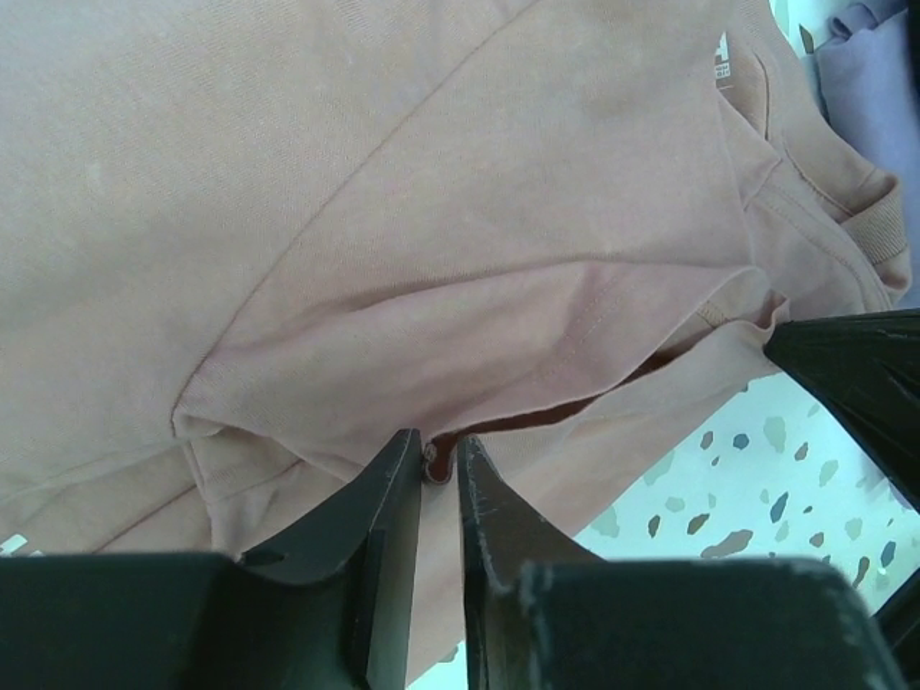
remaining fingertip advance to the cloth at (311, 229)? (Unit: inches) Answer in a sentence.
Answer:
The axial distance from the jaws to the cloth at (311, 229) is 1.7 inches.
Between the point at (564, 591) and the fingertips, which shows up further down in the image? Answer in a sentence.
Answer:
The point at (564, 591) is further down in the image.
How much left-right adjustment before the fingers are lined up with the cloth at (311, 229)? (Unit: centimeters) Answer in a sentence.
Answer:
The lateral move that lines the hand up with the cloth at (311, 229) is 3.4 centimeters to the left.
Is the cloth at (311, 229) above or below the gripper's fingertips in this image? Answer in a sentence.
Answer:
In the image, the cloth at (311, 229) is above the gripper's fingertips.
